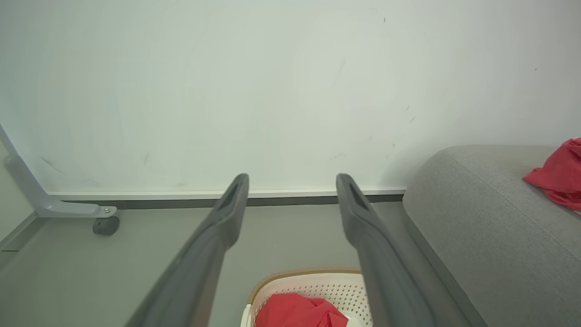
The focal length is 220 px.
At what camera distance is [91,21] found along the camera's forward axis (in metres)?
0.419

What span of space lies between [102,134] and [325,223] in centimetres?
70.1

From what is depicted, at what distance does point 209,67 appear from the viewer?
50.7 cm

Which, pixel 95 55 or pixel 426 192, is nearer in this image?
pixel 95 55

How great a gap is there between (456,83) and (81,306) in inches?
43.87

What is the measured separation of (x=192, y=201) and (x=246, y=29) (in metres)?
0.539

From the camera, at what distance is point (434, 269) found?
22.87 inches

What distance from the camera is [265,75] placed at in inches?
21.04

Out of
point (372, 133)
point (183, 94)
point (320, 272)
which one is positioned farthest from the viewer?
point (372, 133)

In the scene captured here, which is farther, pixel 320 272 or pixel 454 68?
pixel 454 68

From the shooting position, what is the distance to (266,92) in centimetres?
55.8

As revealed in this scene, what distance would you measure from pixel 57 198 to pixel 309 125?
0.793 metres

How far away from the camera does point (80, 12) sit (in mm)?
406

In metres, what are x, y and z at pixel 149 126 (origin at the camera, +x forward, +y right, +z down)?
(0.565, -0.373, -0.128)

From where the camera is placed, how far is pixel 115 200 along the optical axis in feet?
2.228

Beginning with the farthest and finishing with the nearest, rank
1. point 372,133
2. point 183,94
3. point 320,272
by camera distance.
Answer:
point 372,133 → point 183,94 → point 320,272

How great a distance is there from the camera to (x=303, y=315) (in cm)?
42.3

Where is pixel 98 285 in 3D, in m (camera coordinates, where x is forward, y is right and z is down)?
(0.511, -0.474, 0.271)

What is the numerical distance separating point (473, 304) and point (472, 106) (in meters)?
0.562

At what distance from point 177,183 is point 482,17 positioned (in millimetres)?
953

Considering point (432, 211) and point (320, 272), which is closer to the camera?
point (320, 272)

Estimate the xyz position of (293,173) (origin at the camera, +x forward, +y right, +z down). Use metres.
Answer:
(0.726, 0.006, -0.003)

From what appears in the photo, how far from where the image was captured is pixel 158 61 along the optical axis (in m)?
0.483
